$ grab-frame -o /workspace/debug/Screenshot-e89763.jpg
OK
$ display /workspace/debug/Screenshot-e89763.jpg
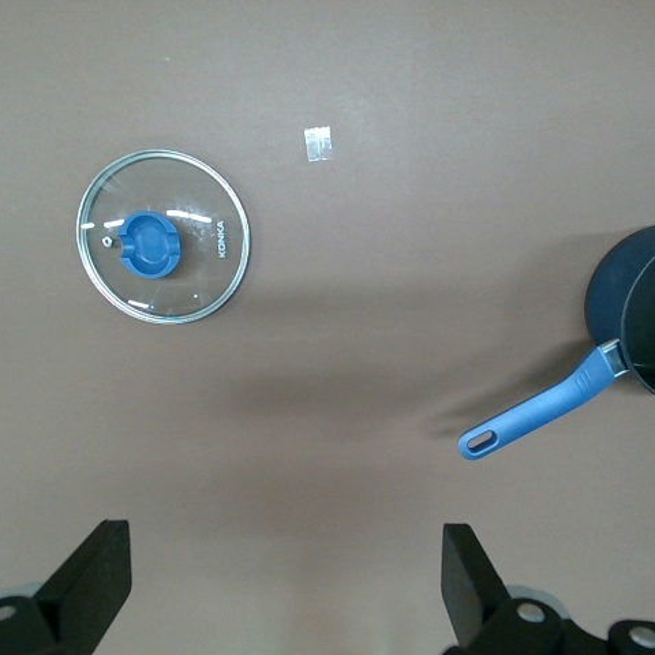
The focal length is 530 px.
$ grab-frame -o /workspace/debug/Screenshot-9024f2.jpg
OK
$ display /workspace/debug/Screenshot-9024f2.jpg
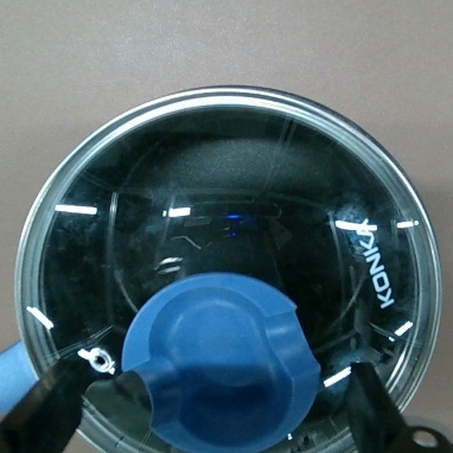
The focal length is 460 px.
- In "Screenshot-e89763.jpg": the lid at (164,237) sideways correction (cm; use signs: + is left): 13.5
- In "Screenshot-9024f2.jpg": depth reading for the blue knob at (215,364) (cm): 14.2
